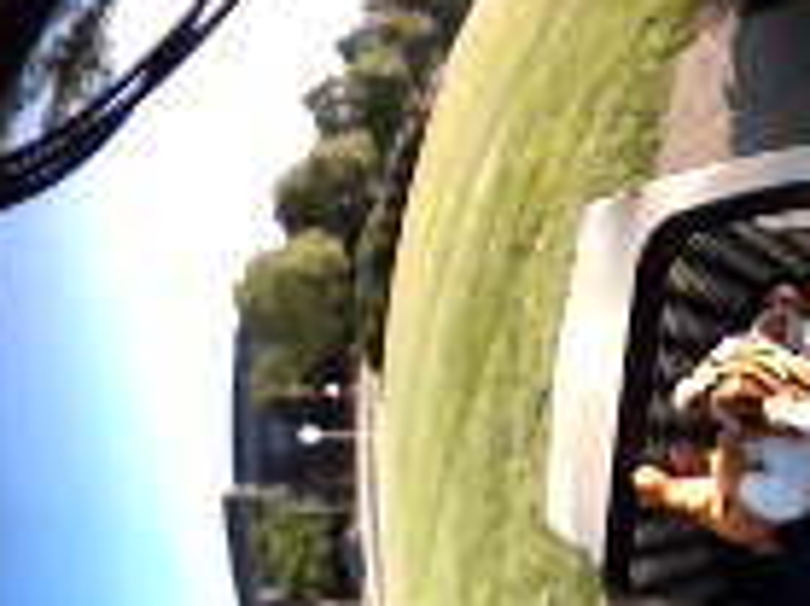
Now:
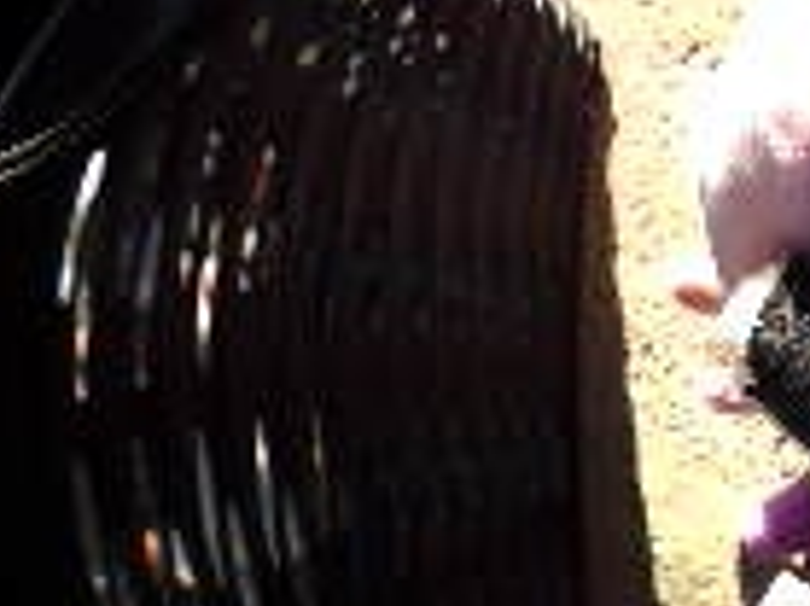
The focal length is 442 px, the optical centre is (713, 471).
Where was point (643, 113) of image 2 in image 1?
out of view
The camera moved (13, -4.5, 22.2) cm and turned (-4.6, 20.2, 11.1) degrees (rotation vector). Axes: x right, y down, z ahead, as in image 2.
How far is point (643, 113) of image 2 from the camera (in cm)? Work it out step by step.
In image 1: out of view, so can't triangulate
Estimated depth ≈ 9.2 cm
